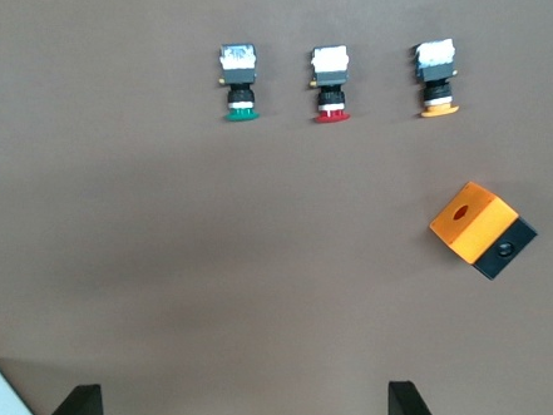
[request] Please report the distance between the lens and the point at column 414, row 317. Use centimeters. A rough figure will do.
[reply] about 62 cm
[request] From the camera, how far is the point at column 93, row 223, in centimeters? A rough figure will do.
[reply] about 58 cm
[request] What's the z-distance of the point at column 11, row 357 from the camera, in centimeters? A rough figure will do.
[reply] about 63 cm
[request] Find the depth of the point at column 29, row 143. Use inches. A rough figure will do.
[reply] about 22 in
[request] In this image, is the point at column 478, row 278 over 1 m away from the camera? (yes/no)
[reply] no
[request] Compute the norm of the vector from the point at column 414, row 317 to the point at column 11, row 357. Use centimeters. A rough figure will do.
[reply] about 53 cm
